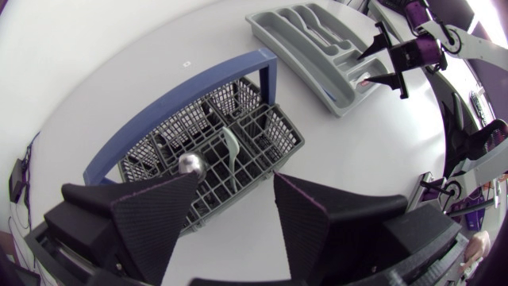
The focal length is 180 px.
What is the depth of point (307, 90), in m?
0.386
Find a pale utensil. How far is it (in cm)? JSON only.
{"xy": [233, 146], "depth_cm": 18.0}
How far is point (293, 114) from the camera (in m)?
0.360
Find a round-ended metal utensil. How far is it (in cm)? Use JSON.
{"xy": [190, 164], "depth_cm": 17.3}
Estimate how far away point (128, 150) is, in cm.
11.1
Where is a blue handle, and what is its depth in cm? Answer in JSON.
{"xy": [182, 95], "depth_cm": 12.1}
